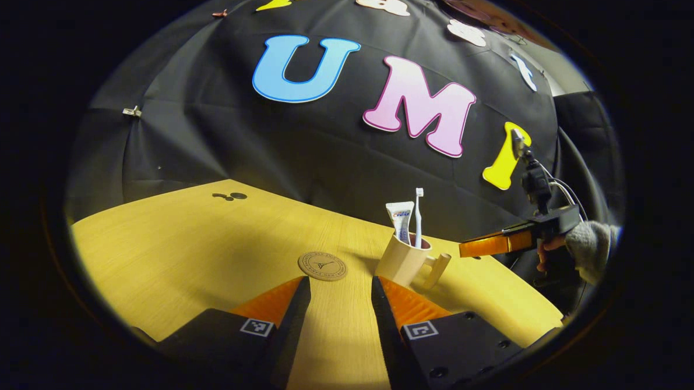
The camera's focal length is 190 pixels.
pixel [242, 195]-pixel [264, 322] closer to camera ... Pixel [264, 322]
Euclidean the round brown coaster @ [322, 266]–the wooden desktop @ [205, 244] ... 212mm
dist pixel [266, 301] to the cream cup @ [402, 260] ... 248mm
